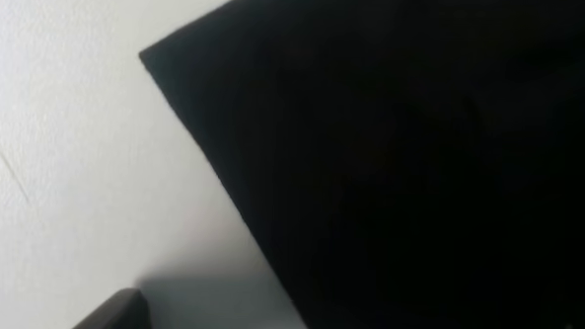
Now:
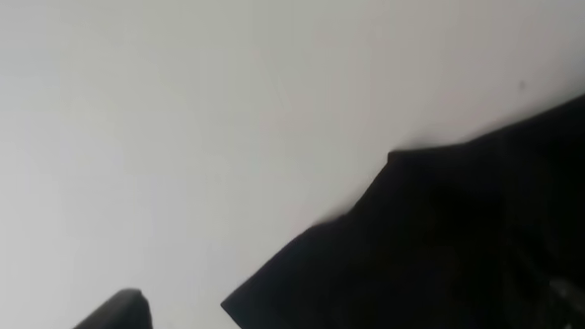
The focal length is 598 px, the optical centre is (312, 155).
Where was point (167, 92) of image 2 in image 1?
out of view
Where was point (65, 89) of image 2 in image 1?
out of view
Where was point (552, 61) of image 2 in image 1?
out of view
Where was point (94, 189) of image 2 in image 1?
out of view
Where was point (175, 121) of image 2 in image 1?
out of view
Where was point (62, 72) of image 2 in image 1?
out of view
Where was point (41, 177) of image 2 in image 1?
out of view
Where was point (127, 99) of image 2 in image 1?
out of view
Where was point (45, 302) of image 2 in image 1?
out of view
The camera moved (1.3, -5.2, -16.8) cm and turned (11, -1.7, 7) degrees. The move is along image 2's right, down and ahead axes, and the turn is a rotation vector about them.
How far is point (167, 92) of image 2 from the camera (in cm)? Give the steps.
In image 1: out of view, so can't triangulate
Depth: about 26.5 cm
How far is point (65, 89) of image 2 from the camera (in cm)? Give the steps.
In image 1: out of view, so can't triangulate
Depth: about 26.5 cm
